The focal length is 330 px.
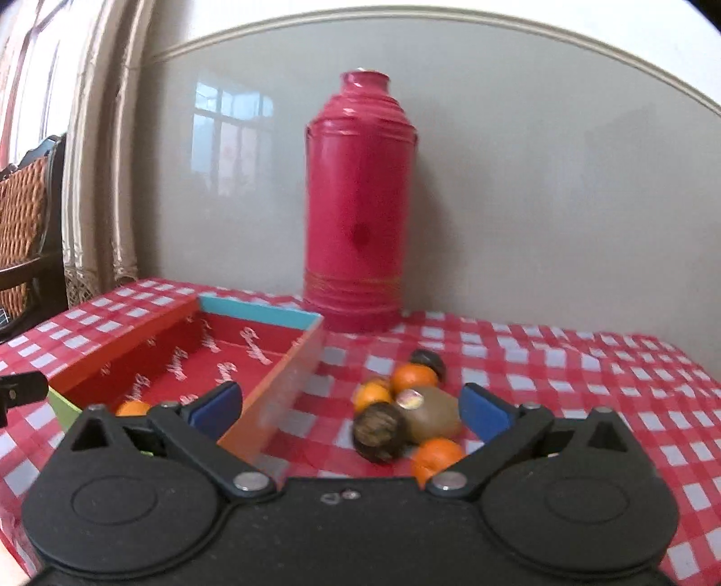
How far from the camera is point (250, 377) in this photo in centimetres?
33.3

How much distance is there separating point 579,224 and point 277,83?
599mm

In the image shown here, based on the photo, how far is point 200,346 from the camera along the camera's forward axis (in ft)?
1.251

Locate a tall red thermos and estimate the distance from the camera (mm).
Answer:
[358,208], 371 mm

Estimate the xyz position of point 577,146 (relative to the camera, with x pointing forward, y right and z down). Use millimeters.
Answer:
(428, 385, -270)

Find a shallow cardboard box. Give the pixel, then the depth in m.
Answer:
[280, 388], 0.255 m

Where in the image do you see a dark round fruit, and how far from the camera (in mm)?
[379, 432], 229 mm

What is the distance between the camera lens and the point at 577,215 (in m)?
0.463

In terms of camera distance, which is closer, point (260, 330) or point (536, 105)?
point (260, 330)

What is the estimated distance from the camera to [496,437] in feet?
0.232

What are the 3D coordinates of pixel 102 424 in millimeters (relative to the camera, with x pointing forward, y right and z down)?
(68, -67, 32)

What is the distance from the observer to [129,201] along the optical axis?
60.8cm

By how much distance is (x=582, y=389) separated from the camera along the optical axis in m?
0.326

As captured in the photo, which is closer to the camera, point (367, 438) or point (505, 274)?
point (367, 438)

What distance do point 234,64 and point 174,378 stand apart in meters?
0.604

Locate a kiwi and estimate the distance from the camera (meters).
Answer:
(433, 415), 0.240 meters

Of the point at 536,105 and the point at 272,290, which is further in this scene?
the point at 272,290

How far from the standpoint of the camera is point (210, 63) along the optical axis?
529mm

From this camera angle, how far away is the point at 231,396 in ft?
0.390

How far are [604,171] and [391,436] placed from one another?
1.843 feet

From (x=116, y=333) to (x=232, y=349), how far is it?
0.189m

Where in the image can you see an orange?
(133, 408)
